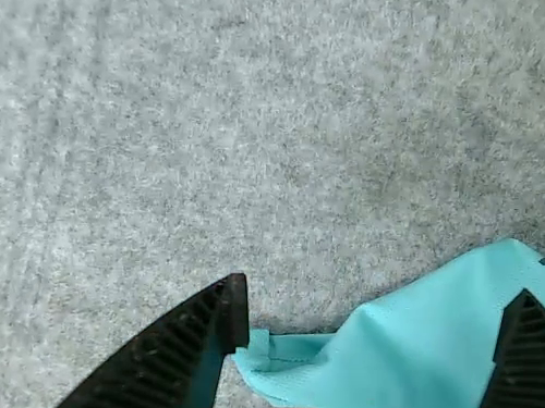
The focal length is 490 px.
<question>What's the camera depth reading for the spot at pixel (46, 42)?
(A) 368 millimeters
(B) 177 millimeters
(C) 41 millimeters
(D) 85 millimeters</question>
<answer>(B)</answer>
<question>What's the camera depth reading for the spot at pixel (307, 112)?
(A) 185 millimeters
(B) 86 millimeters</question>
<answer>(A)</answer>
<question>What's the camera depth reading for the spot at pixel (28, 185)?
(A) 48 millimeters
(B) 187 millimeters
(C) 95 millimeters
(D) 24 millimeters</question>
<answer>(B)</answer>
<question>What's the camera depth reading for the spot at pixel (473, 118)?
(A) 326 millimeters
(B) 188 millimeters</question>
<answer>(B)</answer>
